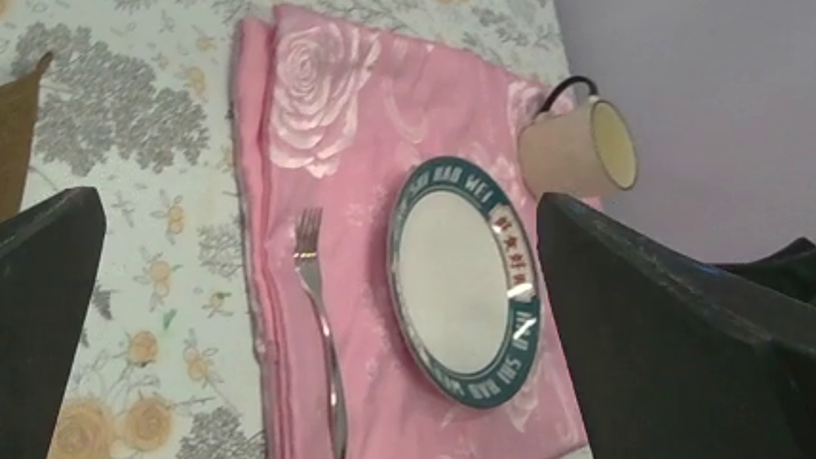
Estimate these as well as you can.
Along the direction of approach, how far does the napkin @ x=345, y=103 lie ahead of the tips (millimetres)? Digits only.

300

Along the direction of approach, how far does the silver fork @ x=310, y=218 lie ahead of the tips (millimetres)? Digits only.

196

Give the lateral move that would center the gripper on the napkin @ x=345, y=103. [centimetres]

1.6 to the right

